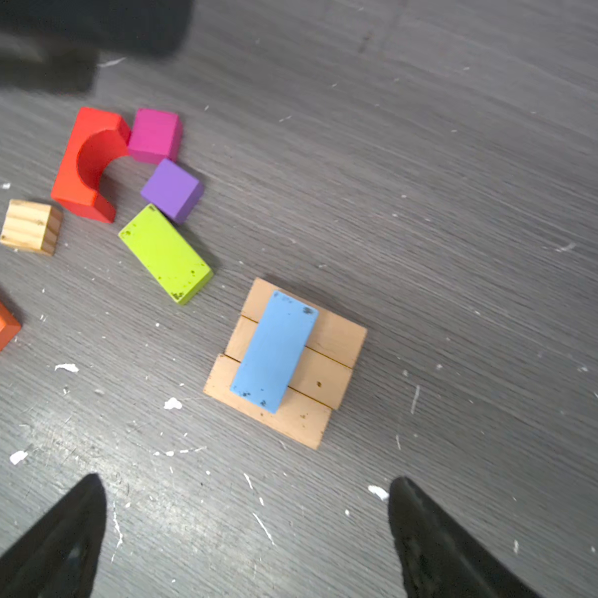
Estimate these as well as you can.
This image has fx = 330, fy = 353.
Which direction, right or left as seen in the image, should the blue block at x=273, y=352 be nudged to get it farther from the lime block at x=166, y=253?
Right
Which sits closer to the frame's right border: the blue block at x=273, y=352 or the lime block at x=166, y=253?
The blue block
